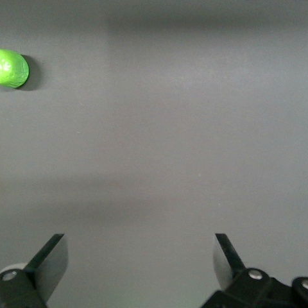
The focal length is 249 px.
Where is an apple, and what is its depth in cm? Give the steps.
Location: (5, 67)
Opposite edges: (1, 85), (9, 50)
Span in pixels = √((9 − 1)² + (85 − 50)²) = 36 px
Physical span ≈ 7.2 cm
Distance from the camera = focal length × physical span / span in pixels = 249 × 7.2 / 36 = 49.8 cm
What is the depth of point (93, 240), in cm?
60.4
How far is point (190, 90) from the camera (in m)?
0.535
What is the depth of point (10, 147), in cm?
56.4
